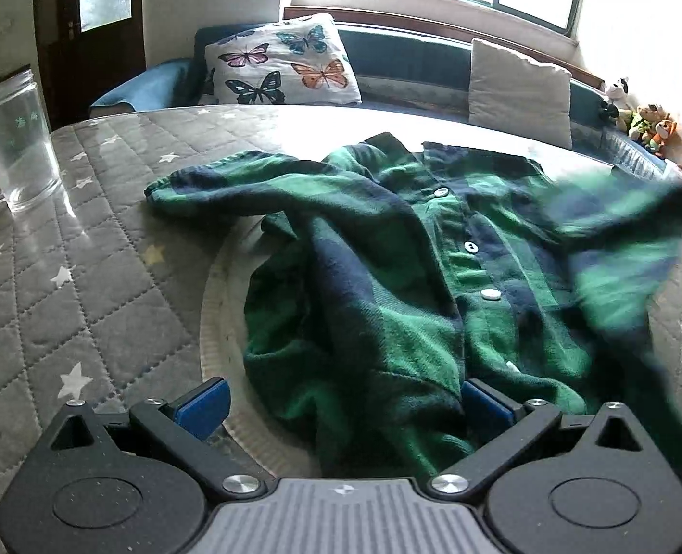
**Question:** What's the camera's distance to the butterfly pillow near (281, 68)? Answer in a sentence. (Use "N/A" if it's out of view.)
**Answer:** The camera is 127.2 centimeters from the butterfly pillow near (281, 68).

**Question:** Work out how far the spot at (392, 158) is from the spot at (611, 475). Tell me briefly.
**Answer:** About 33.2 centimeters apart.

